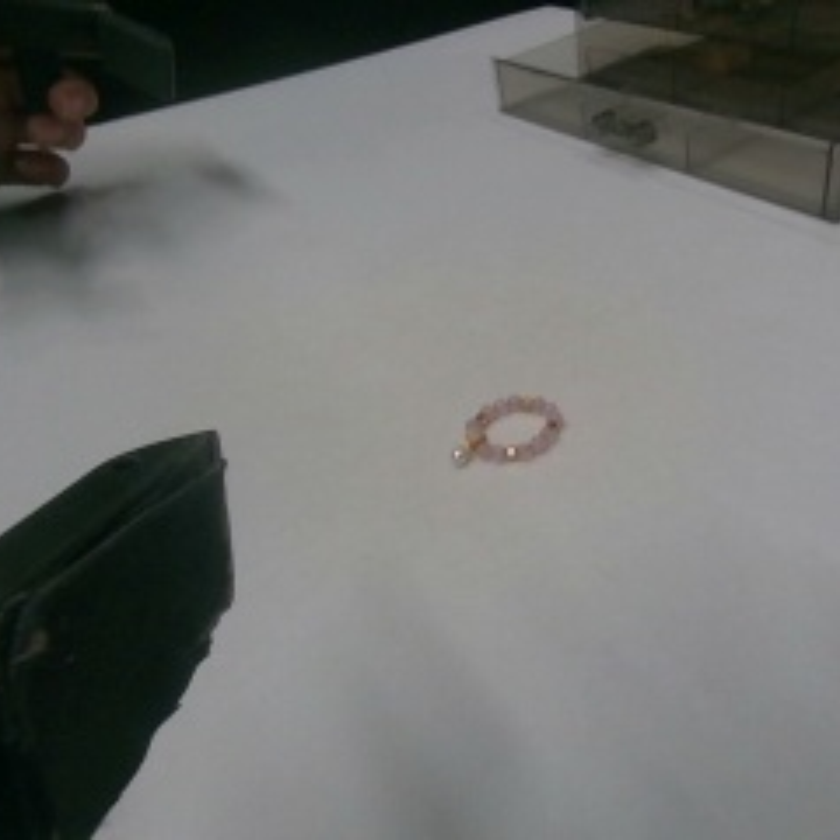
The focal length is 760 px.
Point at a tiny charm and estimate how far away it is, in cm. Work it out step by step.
Position in the image: (477, 446)
Edges: (465, 431), (560, 426)
Span in the image = √((560 − 465)² + (431 − 426)²) = 95 px
Physical span ≈ 2.7 cm
Distance = focal length × physical span ÷ span in the image = 760 × 2.7 ÷ 95 = 21.6 cm
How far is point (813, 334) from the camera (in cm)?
24.0
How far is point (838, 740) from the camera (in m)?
0.141
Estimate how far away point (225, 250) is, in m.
0.335
